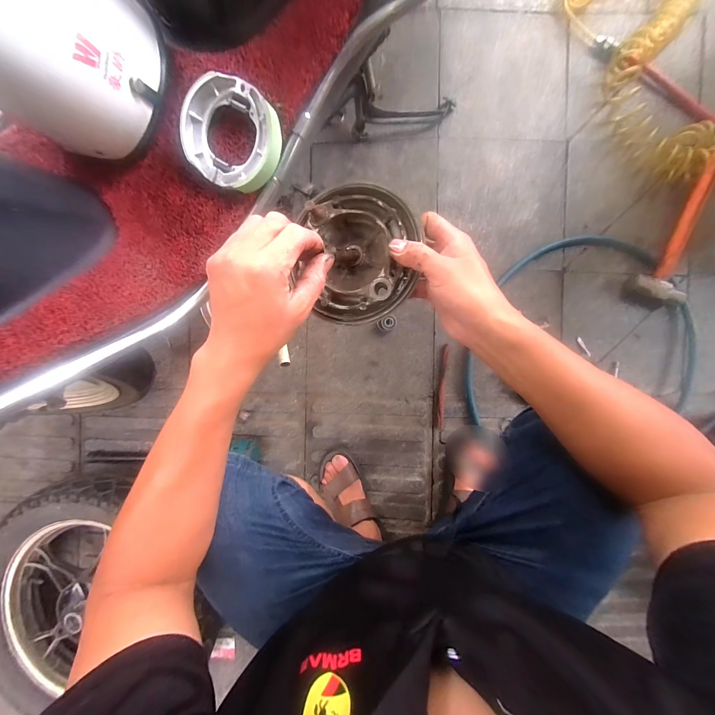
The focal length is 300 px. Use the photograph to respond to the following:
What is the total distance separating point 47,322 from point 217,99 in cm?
33.7

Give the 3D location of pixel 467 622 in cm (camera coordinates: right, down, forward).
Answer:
(7.9, 19.1, 21.6)

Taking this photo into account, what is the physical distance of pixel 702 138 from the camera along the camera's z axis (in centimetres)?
64.5

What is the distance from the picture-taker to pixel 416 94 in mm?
692

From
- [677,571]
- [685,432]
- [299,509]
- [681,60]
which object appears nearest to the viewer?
[677,571]

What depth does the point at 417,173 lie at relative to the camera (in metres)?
0.70

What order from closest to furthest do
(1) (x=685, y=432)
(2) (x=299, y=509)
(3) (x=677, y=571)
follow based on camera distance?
(3) (x=677, y=571) < (1) (x=685, y=432) < (2) (x=299, y=509)

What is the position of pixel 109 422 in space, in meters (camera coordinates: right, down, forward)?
(-0.648, 0.171, 0.786)

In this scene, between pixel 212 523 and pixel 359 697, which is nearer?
pixel 359 697

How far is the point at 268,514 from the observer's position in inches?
13.64

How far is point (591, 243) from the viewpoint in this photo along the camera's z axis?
68.8 centimetres

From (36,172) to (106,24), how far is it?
0.19 metres

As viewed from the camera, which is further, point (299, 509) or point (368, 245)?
point (299, 509)

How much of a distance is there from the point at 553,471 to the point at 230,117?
59.8 cm

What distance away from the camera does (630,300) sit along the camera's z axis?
2.275 ft

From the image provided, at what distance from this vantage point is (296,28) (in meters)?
0.35

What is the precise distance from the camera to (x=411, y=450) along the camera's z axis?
0.69 meters

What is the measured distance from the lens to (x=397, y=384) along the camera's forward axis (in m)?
0.70

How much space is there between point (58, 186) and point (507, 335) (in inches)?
22.50

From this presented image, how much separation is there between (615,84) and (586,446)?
34.95 inches

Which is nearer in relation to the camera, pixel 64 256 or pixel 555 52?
pixel 64 256

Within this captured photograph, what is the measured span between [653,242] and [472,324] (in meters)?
0.79

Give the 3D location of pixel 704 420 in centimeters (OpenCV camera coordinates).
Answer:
(81.7, 14.8, 70.7)
